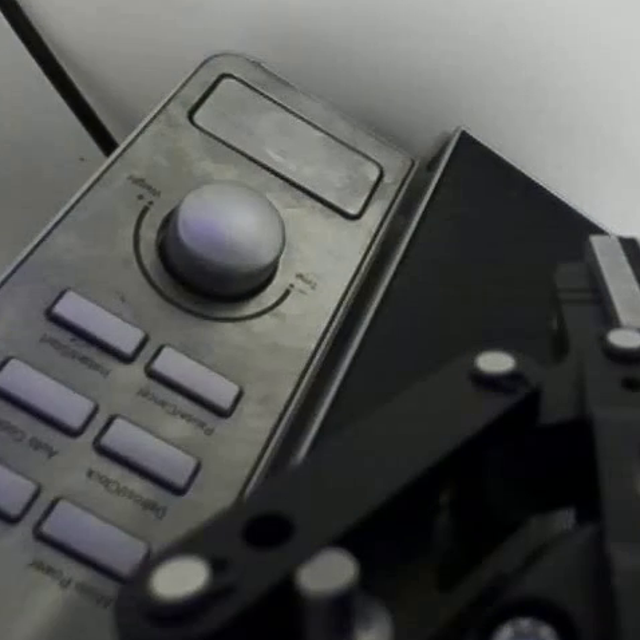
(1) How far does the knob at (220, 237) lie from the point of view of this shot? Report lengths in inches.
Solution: Approximately 9.6 inches.
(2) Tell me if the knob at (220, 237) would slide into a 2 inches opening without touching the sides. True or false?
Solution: True
